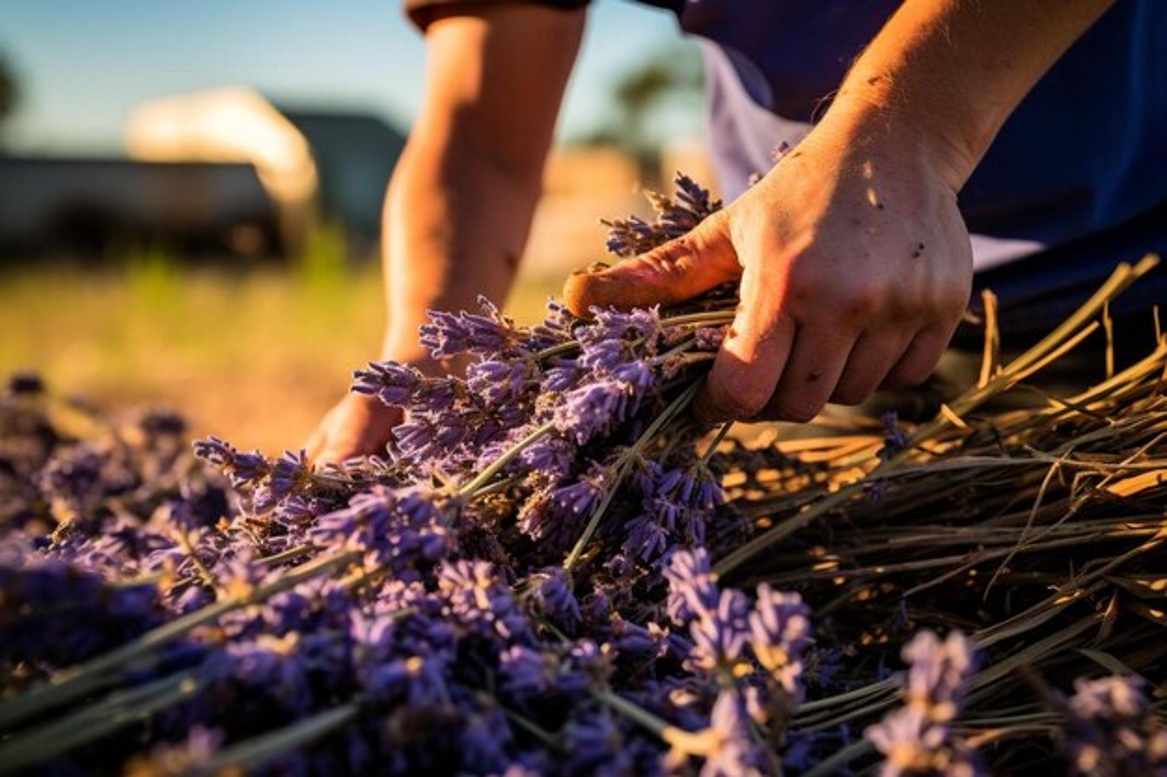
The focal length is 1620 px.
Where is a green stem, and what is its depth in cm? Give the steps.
Pixel: (957, 408)
Edge pixels: (718, 572), (1154, 263)
Size in the image = sqrt((1154 - 718)**2 + (572 - 263)**2) = 534 px
True size ~ 22.0 cm
Depth = focal length * true size / size in the image = 1620 * 22.0 / 534 = 66.7 cm
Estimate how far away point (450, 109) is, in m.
0.913
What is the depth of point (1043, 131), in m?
0.784
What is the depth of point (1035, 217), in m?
0.812
